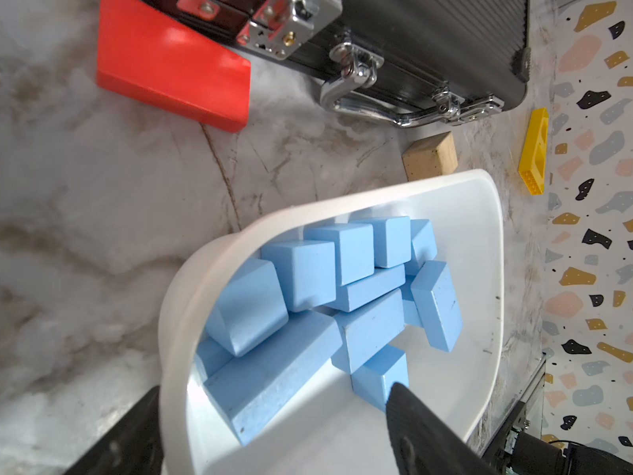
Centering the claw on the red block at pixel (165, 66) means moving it forty-four millimetres left and ninety-nine millimetres up.
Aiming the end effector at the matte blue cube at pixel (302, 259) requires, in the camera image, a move up.
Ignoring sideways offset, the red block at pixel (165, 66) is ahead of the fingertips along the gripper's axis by sixty millimetres.
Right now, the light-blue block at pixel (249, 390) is fourteen millimetres from the gripper tips.
